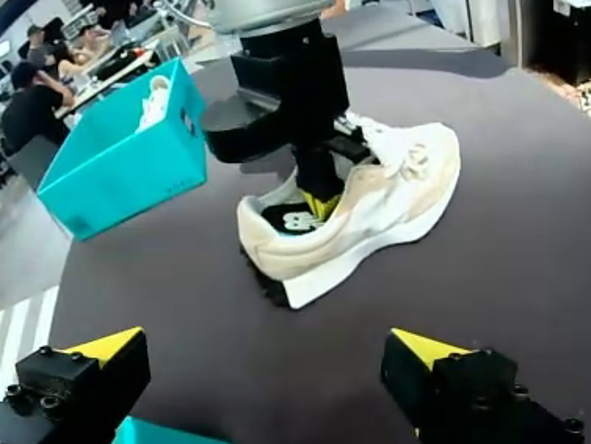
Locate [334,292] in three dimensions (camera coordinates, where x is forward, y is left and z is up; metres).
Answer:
(0.346, -0.042, -0.075)

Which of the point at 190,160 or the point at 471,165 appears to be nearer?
the point at 471,165

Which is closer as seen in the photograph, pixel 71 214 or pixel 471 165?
pixel 471 165

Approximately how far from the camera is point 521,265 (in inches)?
11.36

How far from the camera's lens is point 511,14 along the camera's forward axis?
134.9 cm

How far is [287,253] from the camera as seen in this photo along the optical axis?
298 mm

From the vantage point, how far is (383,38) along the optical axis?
0.72m

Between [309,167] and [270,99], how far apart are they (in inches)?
3.31

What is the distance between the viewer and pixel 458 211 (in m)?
0.36

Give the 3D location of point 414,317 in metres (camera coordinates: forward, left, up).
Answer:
(0.299, -0.117, -0.093)

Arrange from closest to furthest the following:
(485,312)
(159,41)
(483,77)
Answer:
(485,312)
(483,77)
(159,41)

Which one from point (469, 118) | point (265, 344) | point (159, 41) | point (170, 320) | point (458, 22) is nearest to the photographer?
point (265, 344)

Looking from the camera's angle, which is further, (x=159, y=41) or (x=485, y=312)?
(x=159, y=41)

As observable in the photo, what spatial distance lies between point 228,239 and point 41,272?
237.6 cm

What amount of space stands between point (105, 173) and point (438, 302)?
511 millimetres

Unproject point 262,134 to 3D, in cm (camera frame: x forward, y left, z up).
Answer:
(22.0, 2.2, 6.0)

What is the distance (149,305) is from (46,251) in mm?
2455

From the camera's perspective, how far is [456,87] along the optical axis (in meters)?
0.51

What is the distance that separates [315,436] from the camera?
252mm

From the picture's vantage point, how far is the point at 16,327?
1638 millimetres

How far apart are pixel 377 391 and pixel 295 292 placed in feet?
0.42

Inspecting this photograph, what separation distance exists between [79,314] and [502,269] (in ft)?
1.92

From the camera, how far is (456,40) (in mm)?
620
